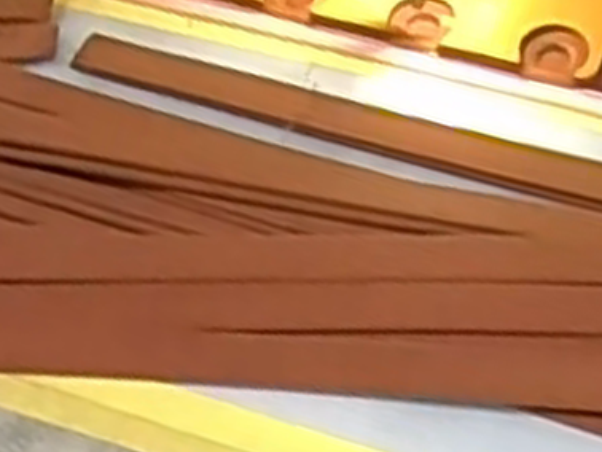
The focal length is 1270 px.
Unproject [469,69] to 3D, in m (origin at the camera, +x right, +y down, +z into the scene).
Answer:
(0.060, -0.056, 0.455)

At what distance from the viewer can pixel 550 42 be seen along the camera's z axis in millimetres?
454

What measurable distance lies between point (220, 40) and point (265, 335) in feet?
0.44

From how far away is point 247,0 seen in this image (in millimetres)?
484

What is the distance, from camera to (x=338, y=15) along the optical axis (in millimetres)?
474

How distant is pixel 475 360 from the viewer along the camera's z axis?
38.1 cm

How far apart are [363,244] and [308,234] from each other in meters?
0.02

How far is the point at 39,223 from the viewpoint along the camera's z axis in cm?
43.0

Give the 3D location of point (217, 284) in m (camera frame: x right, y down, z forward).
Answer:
(-0.026, 0.019, 0.405)

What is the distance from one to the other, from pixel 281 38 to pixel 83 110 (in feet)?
0.25

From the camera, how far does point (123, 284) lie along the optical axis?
0.41m

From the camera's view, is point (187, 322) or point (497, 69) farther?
point (497, 69)

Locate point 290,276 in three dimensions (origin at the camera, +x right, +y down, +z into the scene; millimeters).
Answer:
(-3, 16, 401)

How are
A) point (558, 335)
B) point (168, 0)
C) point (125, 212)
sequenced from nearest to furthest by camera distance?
point (558, 335) < point (125, 212) < point (168, 0)

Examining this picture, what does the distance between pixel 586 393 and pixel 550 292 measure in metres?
0.03

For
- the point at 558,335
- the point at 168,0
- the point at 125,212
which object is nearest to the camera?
the point at 558,335

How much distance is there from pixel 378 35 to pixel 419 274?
0.11 m

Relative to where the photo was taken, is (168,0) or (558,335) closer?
(558,335)

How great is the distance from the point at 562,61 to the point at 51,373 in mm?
206

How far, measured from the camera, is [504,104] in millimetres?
446

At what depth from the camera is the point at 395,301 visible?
0.39m

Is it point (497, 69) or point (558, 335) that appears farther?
point (497, 69)

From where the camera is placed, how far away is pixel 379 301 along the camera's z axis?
393mm
